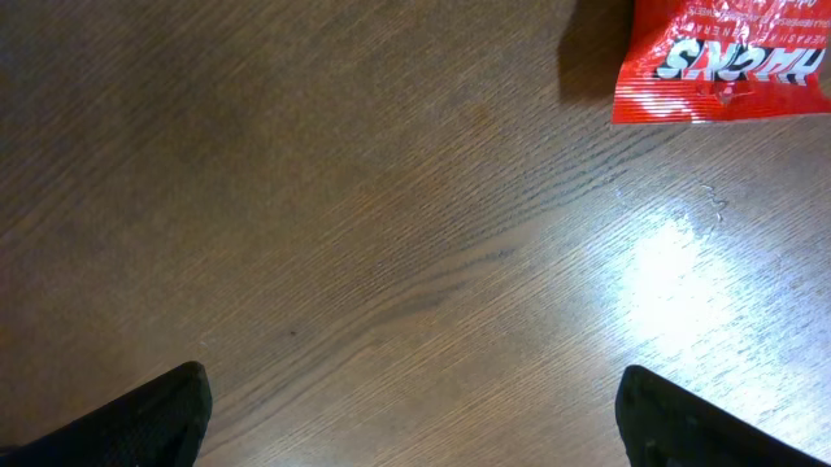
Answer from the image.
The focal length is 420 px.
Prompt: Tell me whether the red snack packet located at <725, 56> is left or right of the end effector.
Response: It's right for the red snack packet located at <725, 56>.

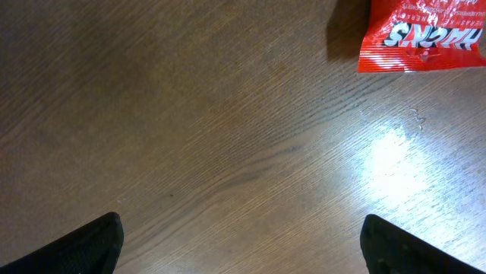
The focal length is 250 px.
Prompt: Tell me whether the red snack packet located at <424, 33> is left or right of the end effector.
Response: It's right for the red snack packet located at <424, 33>.

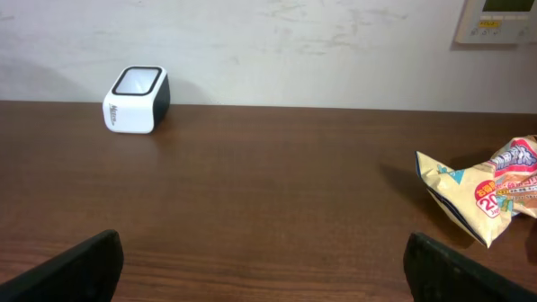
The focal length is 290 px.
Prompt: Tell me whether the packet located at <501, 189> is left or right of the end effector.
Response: It's right for the packet located at <501, 189>.

